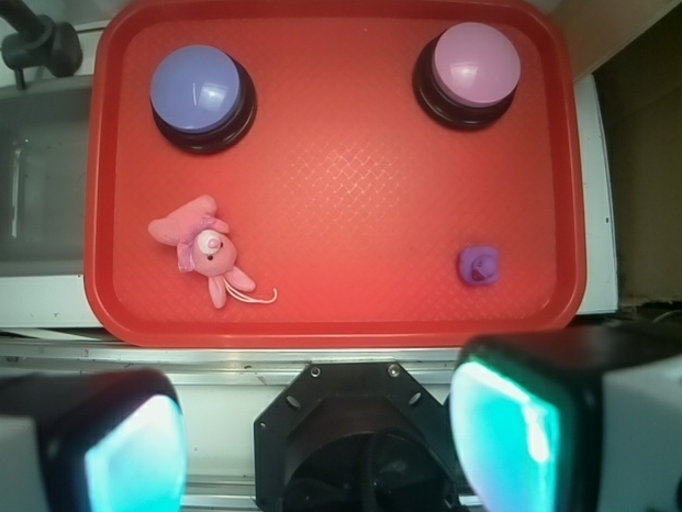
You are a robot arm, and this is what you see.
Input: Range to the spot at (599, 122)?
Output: Its depth is about 0.324 m.
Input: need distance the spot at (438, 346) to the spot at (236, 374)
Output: Around 0.162 m, point to point.
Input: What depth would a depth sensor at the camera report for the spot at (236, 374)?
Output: It's roughly 0.279 m from the lens.
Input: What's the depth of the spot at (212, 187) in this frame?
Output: Approximately 0.293 m.
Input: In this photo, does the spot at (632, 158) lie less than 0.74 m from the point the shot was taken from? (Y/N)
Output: Y
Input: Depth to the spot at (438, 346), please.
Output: I'd estimate 0.292 m.
